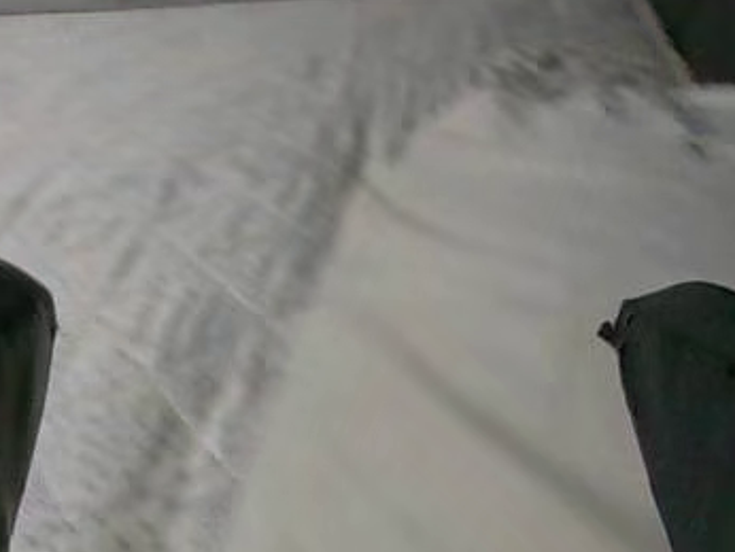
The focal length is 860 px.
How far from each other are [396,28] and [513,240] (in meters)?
0.81

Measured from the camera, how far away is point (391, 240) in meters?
0.44

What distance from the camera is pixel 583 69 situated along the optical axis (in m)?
0.97

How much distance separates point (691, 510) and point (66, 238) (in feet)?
2.35

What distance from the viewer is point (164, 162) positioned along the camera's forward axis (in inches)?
33.87

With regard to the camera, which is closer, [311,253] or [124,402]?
[124,402]

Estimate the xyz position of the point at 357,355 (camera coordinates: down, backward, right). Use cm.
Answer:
(3.4, -36.5, -0.5)

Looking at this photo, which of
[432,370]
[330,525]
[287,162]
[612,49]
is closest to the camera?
[330,525]

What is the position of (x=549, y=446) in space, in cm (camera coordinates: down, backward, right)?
(5.4, -28.2, 5.7)

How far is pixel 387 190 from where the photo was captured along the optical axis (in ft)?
1.73

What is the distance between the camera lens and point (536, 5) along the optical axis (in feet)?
3.82

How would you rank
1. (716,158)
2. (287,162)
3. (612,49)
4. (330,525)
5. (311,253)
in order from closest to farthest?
1. (330,525)
2. (716,158)
3. (311,253)
4. (287,162)
5. (612,49)

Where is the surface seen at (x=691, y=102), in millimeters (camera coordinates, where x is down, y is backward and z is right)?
(-98, -509, 181)

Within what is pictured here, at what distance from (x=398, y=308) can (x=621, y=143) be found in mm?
168

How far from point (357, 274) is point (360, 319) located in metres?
0.05

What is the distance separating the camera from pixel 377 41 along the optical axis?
110.5cm

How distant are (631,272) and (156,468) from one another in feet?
1.00

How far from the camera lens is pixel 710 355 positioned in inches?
3.45

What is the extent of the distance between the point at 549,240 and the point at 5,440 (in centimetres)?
32.7

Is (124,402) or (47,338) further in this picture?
(124,402)

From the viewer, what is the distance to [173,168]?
2.772 feet

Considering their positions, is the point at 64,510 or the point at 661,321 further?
the point at 64,510

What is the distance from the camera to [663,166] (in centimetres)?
43.4
